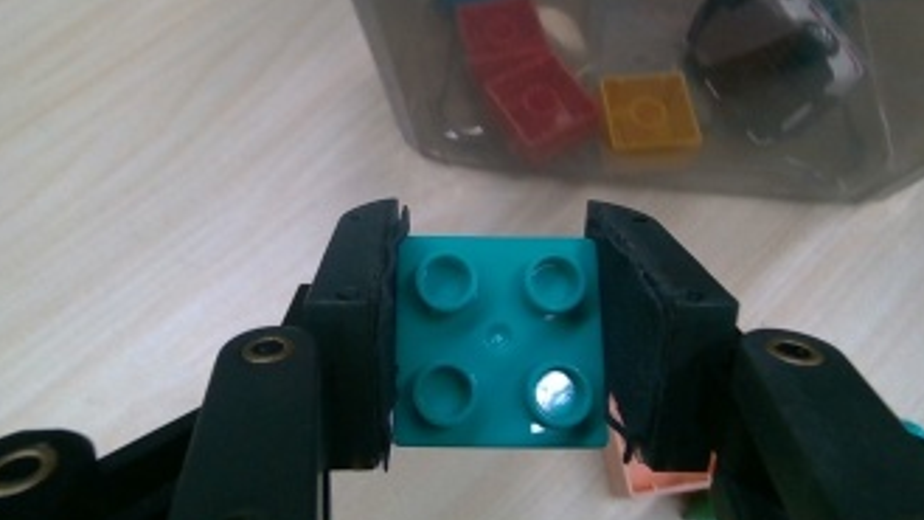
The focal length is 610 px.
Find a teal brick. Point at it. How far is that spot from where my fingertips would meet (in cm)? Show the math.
Where the fingertips would meet: at (492, 263), depth ≈ 11.4 cm
Teal brick: at (501, 378), depth ≈ 9.5 cm
Forward = object depth − fingertip depth = 9.5 − 11.4 = -1.9 cm
Right of the fingertips ≈ 0.0 cm
Down from the fingertips ≈ 1.7 cm
Straight-line distance = √(forward² + right² + down²) = √((-1.9)² + 0.0² + 1.7²) = 2.5 cm
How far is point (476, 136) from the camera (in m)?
0.22
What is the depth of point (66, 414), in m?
0.21
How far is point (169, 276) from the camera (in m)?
0.23
